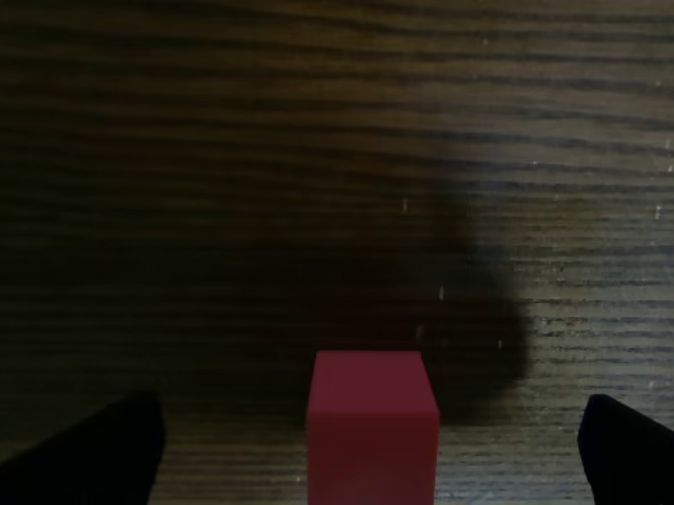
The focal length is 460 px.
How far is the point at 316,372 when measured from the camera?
0.10m

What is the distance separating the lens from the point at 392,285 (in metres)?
0.11

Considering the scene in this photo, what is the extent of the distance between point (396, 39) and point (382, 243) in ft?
0.15

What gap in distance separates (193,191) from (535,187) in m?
0.08

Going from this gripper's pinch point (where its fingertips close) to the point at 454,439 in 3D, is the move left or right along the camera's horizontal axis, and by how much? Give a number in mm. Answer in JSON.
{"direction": "right", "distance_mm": 24}

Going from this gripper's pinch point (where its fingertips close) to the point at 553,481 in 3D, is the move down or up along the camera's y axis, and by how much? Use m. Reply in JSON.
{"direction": "down", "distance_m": 0.026}

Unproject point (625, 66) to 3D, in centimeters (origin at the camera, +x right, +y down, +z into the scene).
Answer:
(6.4, -4.1, 9.6)

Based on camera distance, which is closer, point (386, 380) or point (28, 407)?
point (386, 380)

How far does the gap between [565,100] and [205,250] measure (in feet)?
0.29

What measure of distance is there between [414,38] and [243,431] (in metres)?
0.10

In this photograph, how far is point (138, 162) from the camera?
0.11m

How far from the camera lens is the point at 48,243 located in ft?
0.36

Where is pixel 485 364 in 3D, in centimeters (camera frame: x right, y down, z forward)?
(3.7, 2.8, 11.2)

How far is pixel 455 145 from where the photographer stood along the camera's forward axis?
0.333 feet

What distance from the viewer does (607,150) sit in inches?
3.94

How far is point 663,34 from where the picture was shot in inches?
3.72

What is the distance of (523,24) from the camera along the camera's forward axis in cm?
9.6

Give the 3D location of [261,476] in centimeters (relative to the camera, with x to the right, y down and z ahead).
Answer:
(-2.0, 5.9, 12.1)

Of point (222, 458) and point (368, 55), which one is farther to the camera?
point (222, 458)

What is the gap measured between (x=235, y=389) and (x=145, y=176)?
56 millimetres

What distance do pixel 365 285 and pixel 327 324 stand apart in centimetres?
1.4

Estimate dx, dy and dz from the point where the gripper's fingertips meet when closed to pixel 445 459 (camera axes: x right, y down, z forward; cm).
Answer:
(2.2, 1.9, 2.1)

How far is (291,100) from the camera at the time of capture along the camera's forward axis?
0.333 feet

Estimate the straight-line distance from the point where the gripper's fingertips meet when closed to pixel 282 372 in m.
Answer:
0.03
